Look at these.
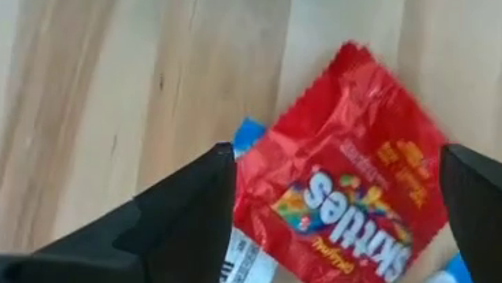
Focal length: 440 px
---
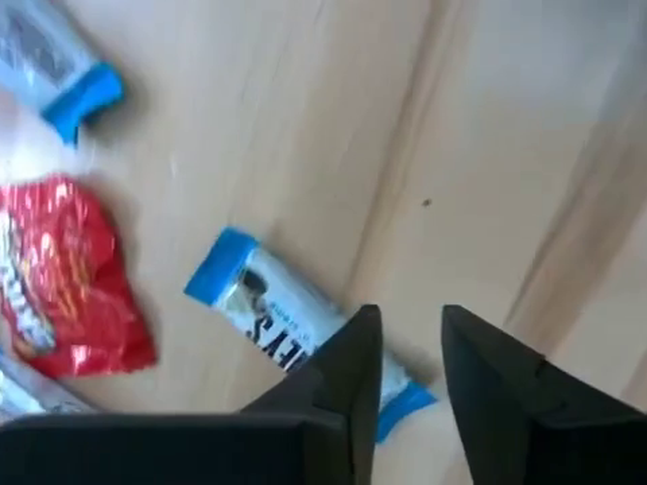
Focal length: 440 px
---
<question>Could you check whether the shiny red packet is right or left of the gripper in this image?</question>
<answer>left</answer>
